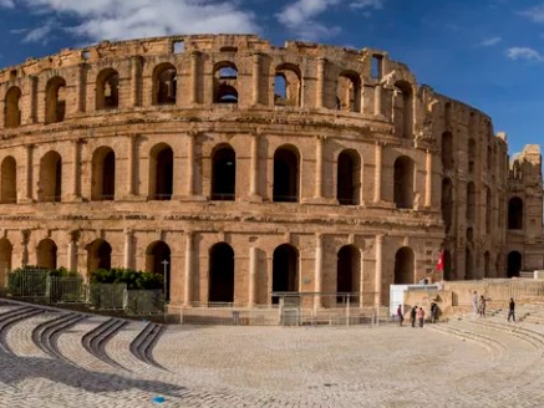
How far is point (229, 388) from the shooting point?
511 inches

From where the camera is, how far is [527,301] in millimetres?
25872

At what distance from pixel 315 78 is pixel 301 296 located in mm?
11136

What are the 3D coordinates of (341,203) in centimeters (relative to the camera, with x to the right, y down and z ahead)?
(390, -4, 3339)

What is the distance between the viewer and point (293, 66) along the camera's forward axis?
101ft

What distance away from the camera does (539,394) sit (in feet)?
38.2

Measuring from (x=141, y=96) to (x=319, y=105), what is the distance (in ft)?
30.5

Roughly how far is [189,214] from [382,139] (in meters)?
11.0

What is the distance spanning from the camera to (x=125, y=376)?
43.1 feet

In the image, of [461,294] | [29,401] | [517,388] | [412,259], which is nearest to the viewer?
[29,401]

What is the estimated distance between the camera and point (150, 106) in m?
30.3

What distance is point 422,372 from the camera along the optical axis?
16.2m

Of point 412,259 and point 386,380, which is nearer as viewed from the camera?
point 386,380

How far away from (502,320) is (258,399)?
15.4m

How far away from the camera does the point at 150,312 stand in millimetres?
24568

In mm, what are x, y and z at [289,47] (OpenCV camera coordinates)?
(936, -8604, 32676)

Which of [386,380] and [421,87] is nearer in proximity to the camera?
[386,380]

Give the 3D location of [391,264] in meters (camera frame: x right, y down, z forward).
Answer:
(6.28, 3.18, 31.38)

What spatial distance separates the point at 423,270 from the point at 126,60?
19618mm

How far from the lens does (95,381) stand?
1213cm

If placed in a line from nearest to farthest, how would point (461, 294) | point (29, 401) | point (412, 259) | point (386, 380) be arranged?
point (29, 401)
point (386, 380)
point (461, 294)
point (412, 259)

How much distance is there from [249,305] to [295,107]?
10238 millimetres

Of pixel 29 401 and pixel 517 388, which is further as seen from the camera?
pixel 517 388
